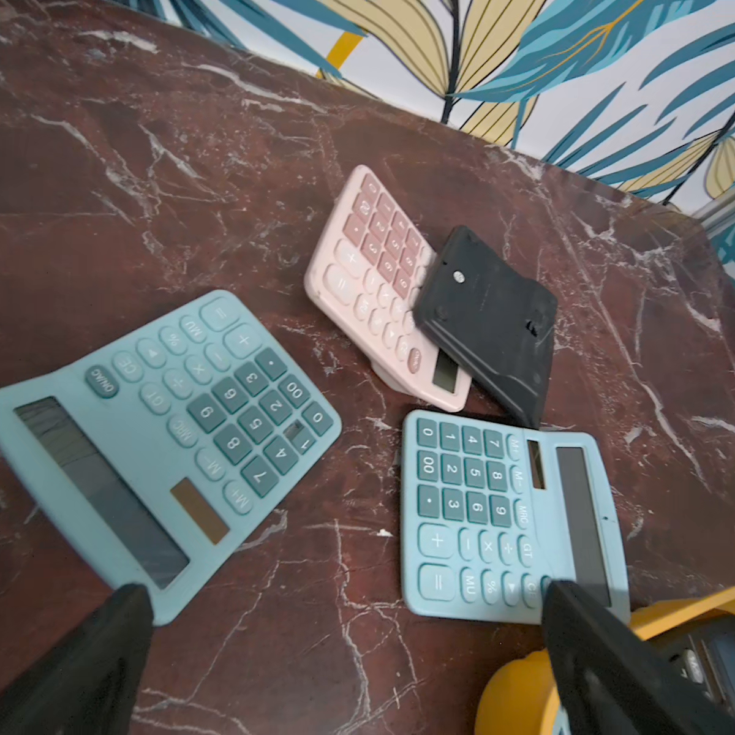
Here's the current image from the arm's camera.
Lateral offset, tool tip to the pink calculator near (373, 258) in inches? Right 0.7 inches.
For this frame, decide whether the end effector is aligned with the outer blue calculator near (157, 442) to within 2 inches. No.
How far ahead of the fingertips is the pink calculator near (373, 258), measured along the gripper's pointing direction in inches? 8.5 inches.
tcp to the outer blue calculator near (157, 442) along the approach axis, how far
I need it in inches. 4.2 inches.
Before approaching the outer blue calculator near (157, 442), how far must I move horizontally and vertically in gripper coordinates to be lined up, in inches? Left 3.7 inches, then down 1.5 inches.
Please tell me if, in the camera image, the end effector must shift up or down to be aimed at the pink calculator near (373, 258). Up.
